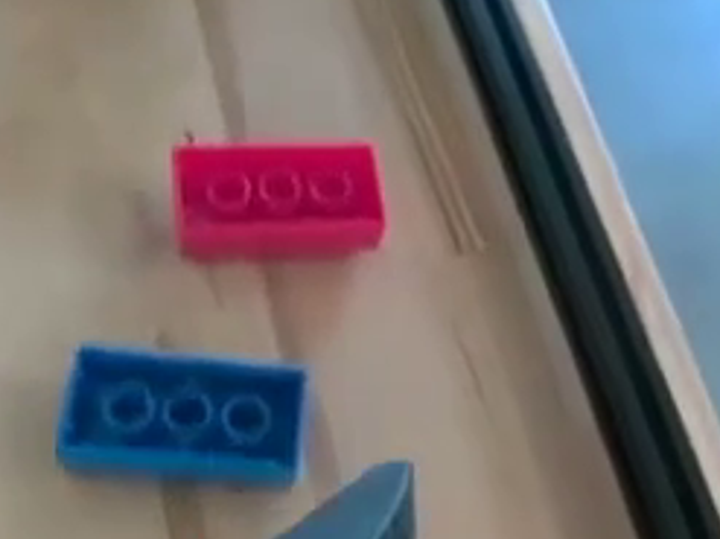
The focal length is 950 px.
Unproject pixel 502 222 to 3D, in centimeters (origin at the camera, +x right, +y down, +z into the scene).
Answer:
(5.3, -1.7, 34.5)

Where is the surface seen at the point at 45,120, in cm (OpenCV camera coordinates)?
(-10.3, -4.9, 33.7)

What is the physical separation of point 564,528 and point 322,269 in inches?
4.64

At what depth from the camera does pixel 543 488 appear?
0.30m

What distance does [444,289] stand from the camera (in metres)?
0.33

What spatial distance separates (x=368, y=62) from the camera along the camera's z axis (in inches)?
14.61

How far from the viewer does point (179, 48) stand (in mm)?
360

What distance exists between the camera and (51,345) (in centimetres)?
30.0

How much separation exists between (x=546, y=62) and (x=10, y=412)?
22.6 cm

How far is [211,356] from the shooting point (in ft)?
0.91

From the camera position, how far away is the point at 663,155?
1.52 metres

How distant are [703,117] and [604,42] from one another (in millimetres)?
217

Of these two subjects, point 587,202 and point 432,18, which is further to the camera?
point 432,18

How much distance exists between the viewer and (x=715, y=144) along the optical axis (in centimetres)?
154.6

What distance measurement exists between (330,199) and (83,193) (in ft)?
0.27

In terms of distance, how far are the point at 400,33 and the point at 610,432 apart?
7.00 inches

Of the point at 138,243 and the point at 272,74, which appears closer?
the point at 138,243

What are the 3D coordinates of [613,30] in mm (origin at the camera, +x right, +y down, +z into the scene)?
(448, -418, 1637)

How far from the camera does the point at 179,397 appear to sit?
0.898 feet

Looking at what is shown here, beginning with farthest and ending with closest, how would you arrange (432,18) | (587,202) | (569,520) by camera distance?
(432,18), (587,202), (569,520)

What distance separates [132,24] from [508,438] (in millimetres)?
201

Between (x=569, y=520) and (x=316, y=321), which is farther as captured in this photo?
(x=316, y=321)

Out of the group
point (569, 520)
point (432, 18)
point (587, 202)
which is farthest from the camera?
point (432, 18)
